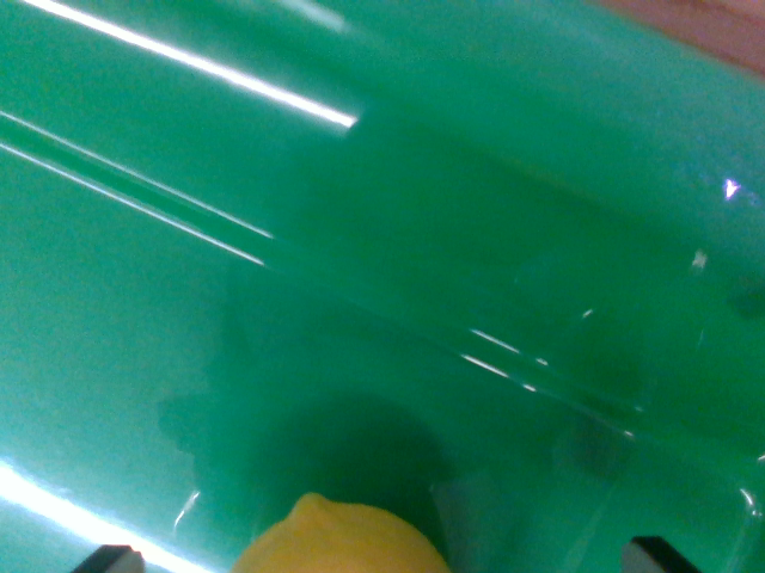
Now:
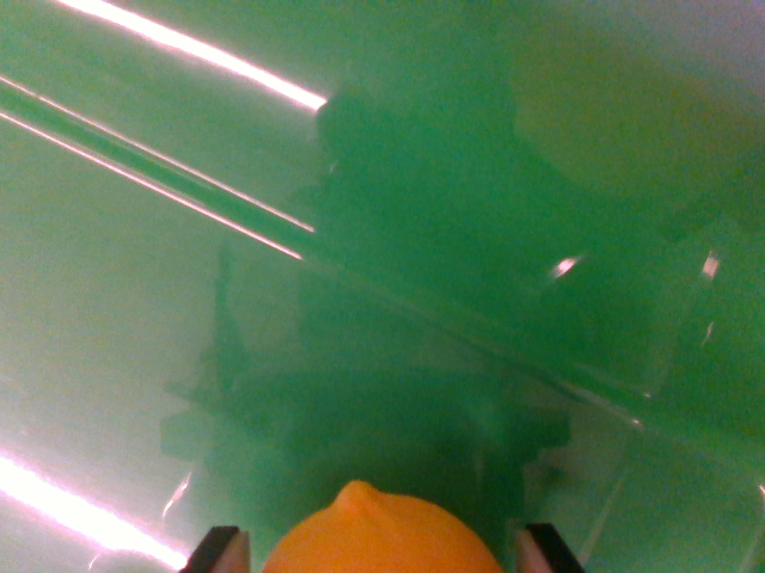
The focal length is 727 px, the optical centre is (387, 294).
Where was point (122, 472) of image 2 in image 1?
[135, 484]
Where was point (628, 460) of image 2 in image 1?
[620, 470]
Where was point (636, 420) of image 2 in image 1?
[628, 432]
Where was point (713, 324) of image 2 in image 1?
[700, 340]
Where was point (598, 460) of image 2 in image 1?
[591, 471]
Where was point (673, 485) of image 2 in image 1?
[663, 494]
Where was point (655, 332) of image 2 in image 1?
[646, 348]
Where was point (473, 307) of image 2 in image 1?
[471, 324]
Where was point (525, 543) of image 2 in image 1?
on the gripper
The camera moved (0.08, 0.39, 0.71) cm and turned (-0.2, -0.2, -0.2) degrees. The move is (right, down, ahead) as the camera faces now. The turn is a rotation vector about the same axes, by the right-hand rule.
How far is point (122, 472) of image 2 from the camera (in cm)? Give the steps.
Match in image 1: (135, 484)
Lens distortion: small
With the camera's turn undone = (135, 484) rotated by (0.2, 0.2, 0.2) degrees = (137, 480)
Disparity in x = 137 − 122 = 15 px
Pixels from centre = 137 − 387 = -250 px
Depth = (focal length × move right − pixels from centre × move ahead) / disparity = (727 × 0.08 − (-250) × 0.71) / 15 = (58.16 − (-177.5)) / 15 = 235.66 / 15 = 15.7 cm
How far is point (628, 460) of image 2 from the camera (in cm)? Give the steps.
Match in image 1: (620, 470)
Lens distortion: small
With the camera's turn undone = (620, 470) rotated by (0.2, 0.2, 0.2) degrees = (622, 468)
Disparity in y = 468 − 460 = 8 px, too small to triangulate
Depth by eye ≈ 16.7 cm
